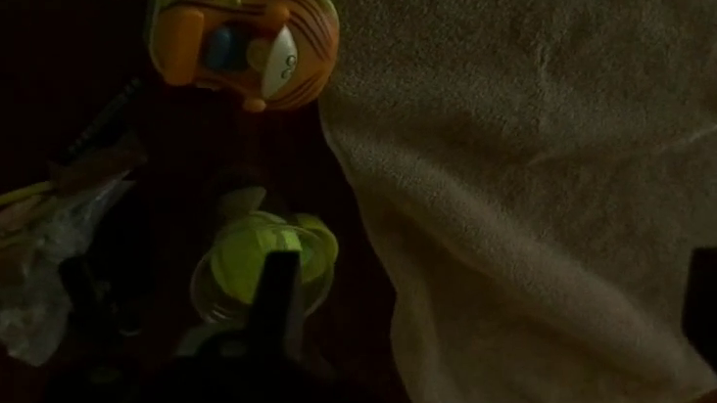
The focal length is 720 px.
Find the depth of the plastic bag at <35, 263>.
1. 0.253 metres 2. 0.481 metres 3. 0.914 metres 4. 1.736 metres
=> 2. 0.481 metres
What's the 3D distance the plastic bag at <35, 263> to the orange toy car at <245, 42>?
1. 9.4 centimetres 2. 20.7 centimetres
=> 2. 20.7 centimetres
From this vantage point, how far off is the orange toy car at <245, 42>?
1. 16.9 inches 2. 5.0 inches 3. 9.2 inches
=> 1. 16.9 inches
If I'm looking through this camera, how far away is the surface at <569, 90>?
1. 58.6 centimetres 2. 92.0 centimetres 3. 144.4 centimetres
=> 1. 58.6 centimetres
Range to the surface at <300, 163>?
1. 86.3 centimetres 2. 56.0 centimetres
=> 2. 56.0 centimetres
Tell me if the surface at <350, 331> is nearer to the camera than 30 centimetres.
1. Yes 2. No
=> 2. No
